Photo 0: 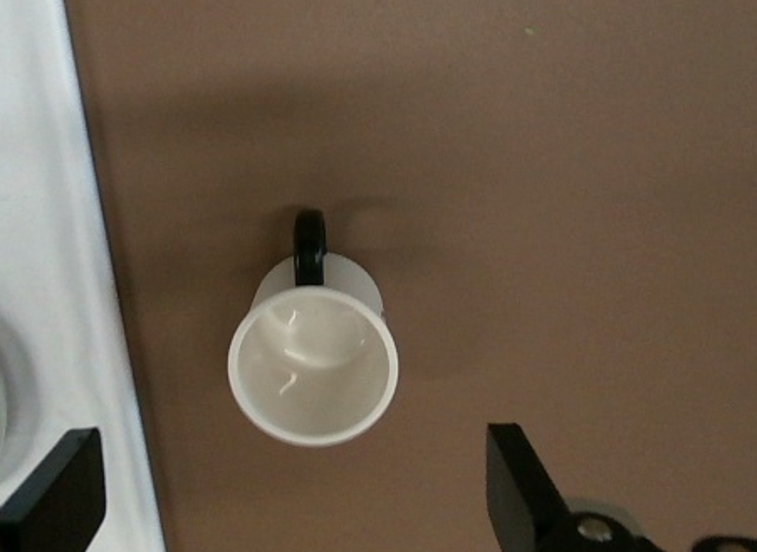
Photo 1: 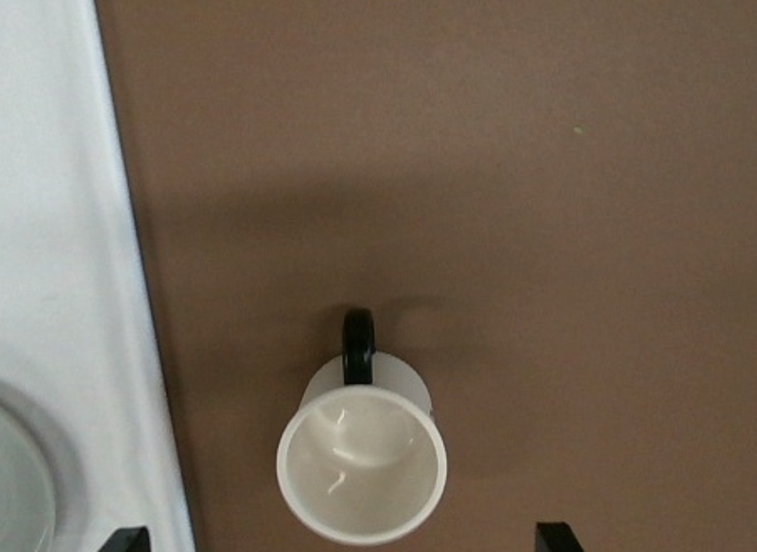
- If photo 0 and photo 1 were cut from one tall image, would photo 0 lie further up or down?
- down
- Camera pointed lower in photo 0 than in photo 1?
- yes
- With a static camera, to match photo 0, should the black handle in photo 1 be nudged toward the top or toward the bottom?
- toward the top
